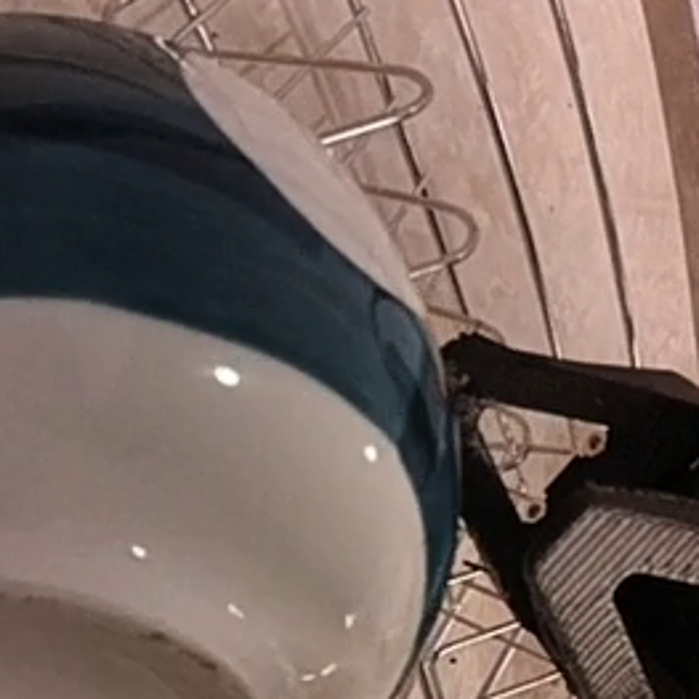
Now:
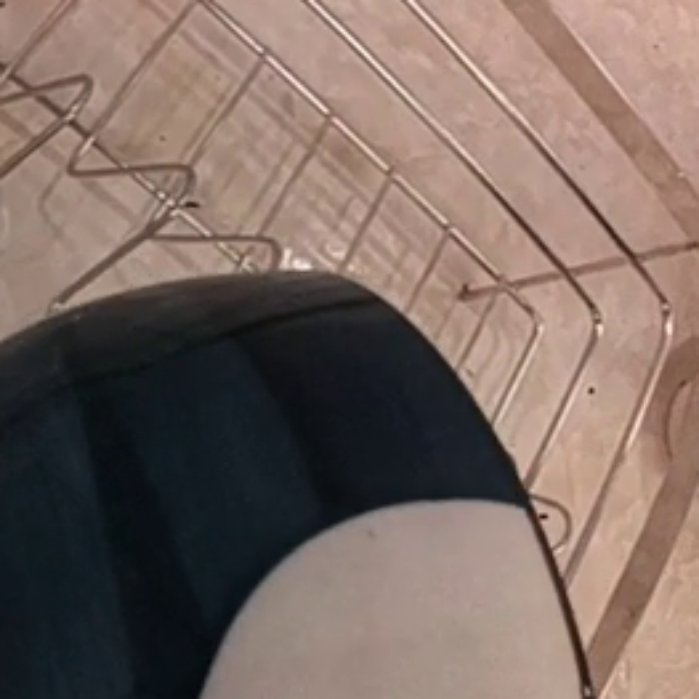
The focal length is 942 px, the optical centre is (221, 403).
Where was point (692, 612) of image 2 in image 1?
out of view
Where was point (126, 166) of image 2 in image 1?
hidden
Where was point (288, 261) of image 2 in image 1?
hidden
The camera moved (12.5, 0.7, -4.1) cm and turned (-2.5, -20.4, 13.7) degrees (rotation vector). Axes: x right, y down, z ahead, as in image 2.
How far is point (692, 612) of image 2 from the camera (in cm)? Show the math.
Same point in image 1: out of view, so can't triangulate
Depth ≈ 44.9 cm
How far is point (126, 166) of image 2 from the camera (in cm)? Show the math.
Same point in image 1: hidden, so can't triangulate
Depth ≈ 29.1 cm
